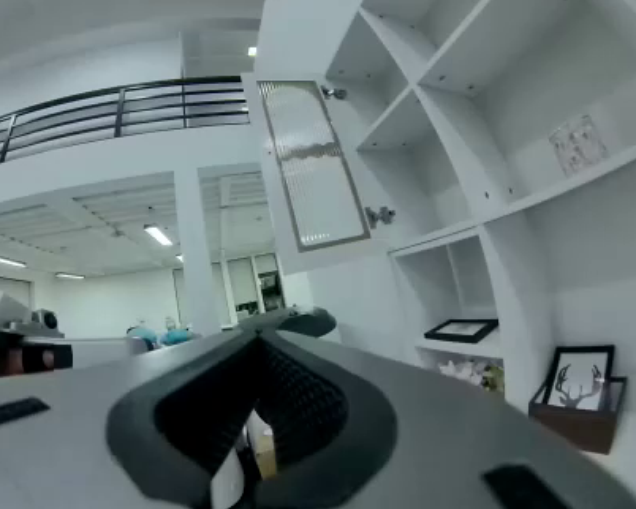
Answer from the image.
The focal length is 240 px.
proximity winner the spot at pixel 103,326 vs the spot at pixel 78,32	The spot at pixel 78,32.
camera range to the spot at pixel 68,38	1.29 m.
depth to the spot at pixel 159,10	1.66 m.
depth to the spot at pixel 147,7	1.55 m.
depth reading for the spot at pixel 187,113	2.03 m.
